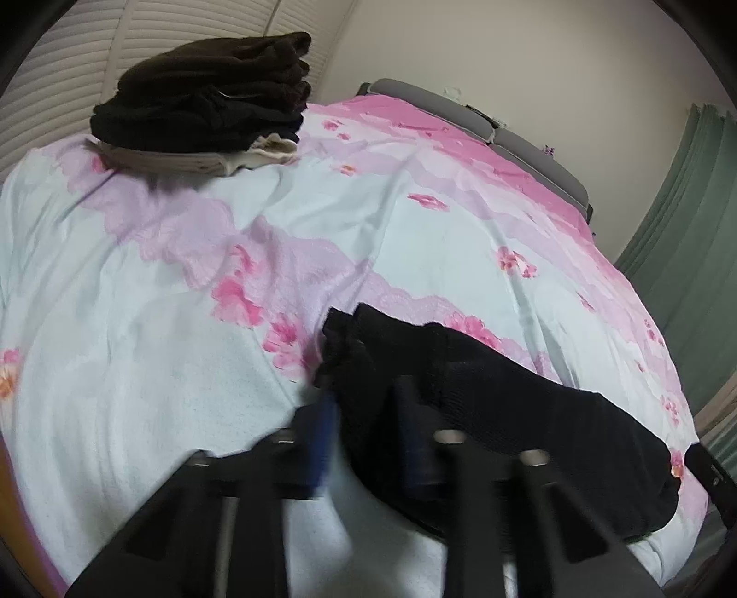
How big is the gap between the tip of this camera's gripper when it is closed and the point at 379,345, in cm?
2.1

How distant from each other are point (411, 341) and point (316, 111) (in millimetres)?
908

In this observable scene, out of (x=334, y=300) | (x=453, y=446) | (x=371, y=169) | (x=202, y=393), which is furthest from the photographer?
(x=371, y=169)

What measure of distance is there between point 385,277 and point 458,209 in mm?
247

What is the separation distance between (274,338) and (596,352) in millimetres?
407

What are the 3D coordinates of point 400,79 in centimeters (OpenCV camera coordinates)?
(28.2, -179.6, 161.2)

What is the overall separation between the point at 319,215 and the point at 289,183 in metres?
0.08

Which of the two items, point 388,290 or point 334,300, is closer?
point 334,300

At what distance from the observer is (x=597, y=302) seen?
1.530 ft

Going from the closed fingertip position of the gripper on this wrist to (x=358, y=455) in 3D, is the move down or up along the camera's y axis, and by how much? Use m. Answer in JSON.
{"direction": "down", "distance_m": 0.026}

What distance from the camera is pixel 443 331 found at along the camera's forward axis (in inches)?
5.96

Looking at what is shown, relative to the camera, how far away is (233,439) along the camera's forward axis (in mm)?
97

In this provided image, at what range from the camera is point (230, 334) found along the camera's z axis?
12.7cm

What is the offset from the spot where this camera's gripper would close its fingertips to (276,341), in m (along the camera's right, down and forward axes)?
(-0.048, -0.019, 0.021)

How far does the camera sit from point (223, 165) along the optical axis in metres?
0.28

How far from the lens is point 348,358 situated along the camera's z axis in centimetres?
12.5

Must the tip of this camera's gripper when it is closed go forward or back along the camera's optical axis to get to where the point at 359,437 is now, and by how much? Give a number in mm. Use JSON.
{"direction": "back", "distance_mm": 20}

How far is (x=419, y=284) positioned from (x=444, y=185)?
32.5 centimetres

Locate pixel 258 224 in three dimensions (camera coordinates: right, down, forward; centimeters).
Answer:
(-10.1, -8.4, 24.9)

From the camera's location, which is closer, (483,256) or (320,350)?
(320,350)

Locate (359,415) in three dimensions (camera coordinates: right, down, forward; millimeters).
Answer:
(-2, 43, 113)

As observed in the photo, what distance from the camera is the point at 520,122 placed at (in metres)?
1.54

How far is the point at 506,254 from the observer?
0.38 m

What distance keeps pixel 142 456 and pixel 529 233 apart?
636 millimetres

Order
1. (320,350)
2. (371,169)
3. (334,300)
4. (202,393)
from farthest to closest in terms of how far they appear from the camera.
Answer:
(371,169)
(334,300)
(320,350)
(202,393)

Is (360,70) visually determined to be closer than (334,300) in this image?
No

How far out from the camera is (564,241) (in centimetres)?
68.5
